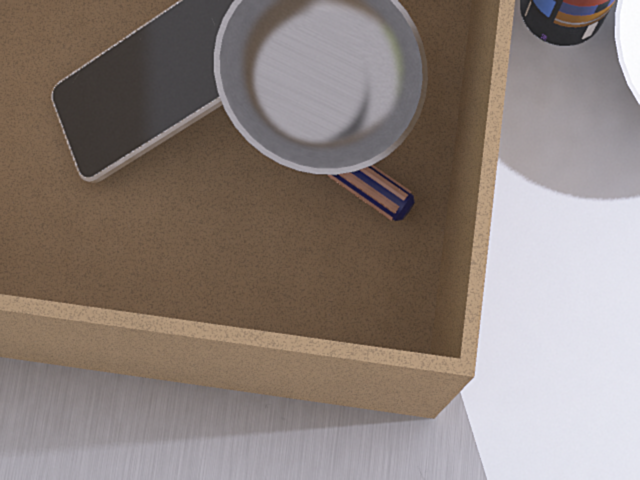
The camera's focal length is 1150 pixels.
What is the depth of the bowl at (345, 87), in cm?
61.6
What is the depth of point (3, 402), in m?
0.653
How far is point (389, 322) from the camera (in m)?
0.663
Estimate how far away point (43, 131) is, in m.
0.692
